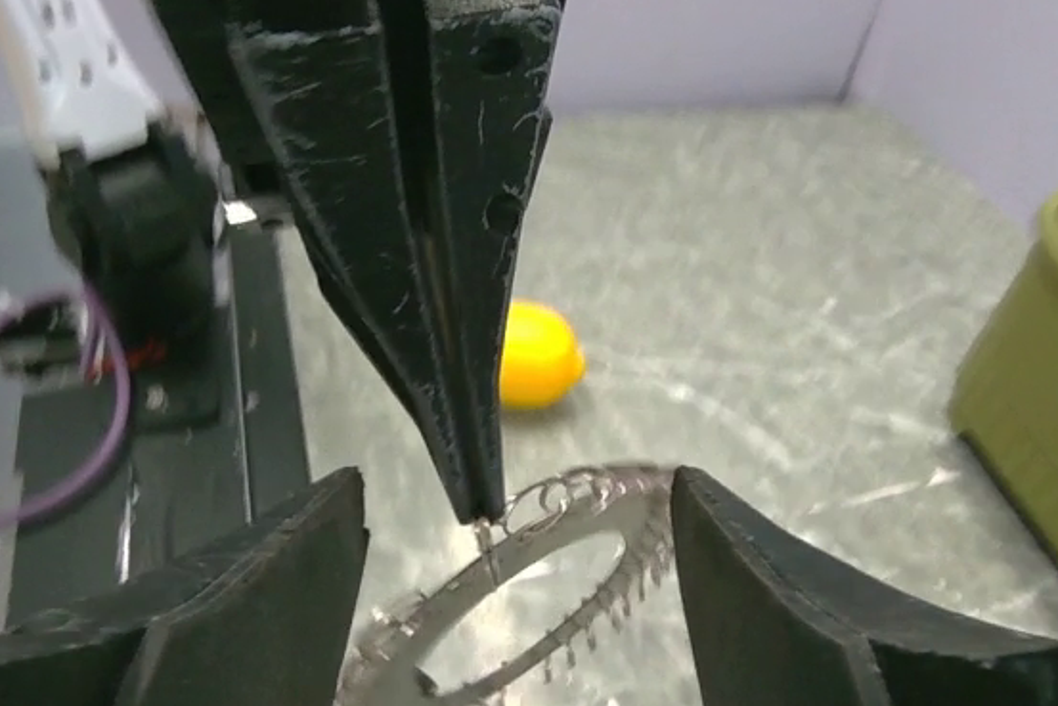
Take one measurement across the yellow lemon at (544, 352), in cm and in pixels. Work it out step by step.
True size ≈ 6.6 cm
Edges: (537, 408), (550, 309)
Size in the image = √((550 − 537)² + (408 − 309)²) = 100 px
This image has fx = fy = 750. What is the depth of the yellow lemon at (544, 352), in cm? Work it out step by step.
Distance from the camera = focal length × true size ÷ size in the image = 750 × 6.6 ÷ 100 = 49.5 cm
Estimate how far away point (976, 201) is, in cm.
77.8
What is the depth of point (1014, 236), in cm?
74.2
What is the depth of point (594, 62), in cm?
80.3
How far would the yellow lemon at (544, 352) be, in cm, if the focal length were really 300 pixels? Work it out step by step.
Distance from the camera = focal length × true size ÷ size in the image = 300 × 6.6 ÷ 100 = 19.8 cm
